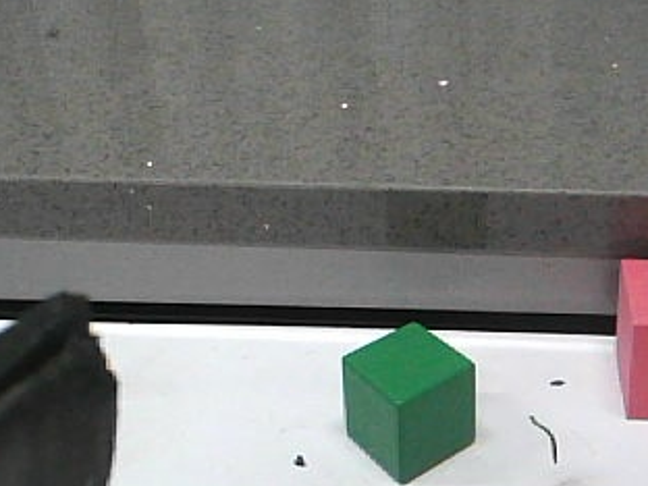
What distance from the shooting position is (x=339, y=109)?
2.162 feet

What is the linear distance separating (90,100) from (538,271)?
32.0 centimetres

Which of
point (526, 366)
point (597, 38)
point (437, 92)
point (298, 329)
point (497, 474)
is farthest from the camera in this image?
point (597, 38)

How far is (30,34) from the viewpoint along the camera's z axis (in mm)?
815

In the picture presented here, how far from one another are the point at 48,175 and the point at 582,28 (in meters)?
0.414

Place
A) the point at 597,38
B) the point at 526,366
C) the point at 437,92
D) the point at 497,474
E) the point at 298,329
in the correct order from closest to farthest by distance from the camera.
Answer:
the point at 497,474
the point at 526,366
the point at 298,329
the point at 437,92
the point at 597,38

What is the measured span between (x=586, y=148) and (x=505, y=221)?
7.4 centimetres

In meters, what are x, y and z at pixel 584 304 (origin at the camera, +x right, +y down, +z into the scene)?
(0.150, 0.036, 0.583)

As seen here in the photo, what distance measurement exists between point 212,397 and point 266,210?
106mm

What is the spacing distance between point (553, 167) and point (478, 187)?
5.0cm

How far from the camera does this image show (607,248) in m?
0.559

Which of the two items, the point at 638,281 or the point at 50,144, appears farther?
the point at 50,144

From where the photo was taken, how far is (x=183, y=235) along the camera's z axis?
0.603m

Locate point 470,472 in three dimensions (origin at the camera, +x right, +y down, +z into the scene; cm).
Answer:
(7.2, 11.2, 50.6)

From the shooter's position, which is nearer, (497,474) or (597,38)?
(497,474)

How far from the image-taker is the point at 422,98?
26.17 inches

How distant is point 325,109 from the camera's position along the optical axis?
0.660 meters

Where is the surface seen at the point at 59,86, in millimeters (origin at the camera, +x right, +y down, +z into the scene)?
(-181, -109, 717)

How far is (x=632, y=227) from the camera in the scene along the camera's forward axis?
549 millimetres

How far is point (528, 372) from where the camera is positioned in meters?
0.567

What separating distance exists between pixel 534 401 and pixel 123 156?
0.905ft

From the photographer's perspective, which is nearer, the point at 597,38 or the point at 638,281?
the point at 638,281

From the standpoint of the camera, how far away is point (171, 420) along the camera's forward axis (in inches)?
21.92
